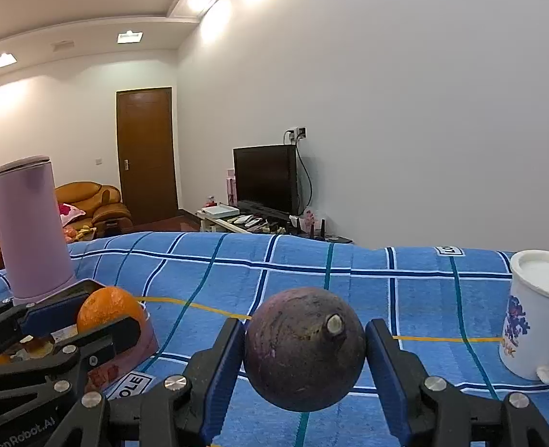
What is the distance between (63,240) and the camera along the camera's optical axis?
42.6 centimetres

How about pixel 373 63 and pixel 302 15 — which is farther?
pixel 302 15

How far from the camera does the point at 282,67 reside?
1.913 metres

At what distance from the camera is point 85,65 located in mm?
3291

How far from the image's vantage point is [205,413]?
65 mm

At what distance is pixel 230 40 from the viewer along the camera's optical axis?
2.493 metres

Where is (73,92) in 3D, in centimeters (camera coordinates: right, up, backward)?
(-297.4, 196.5, -328.3)

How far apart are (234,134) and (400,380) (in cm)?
273.6

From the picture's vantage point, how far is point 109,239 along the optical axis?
0.485 m

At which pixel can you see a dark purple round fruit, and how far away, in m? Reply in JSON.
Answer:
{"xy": [304, 356], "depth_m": 0.092}

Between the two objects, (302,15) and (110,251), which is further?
(302,15)

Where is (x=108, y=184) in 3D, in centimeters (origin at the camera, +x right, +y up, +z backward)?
(-242.8, 60.9, -383.3)

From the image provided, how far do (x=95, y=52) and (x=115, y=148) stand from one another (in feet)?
5.253

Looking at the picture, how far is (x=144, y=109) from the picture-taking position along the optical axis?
3935mm

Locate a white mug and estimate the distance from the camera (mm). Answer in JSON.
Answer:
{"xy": [546, 317], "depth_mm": 147}

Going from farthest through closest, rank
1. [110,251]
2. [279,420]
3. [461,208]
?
[461,208] → [110,251] → [279,420]

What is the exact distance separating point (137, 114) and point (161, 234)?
13.928 feet

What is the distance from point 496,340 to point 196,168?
146.39 inches

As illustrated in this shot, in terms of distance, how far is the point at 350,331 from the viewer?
9.9 cm
